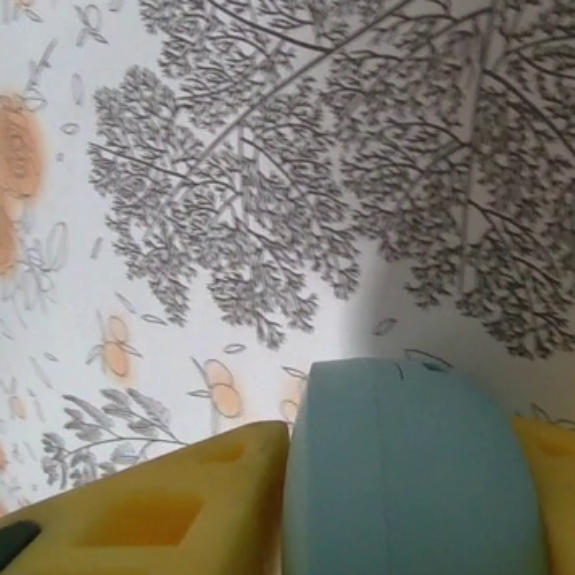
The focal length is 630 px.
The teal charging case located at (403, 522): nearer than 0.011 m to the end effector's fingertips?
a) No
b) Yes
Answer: a) No
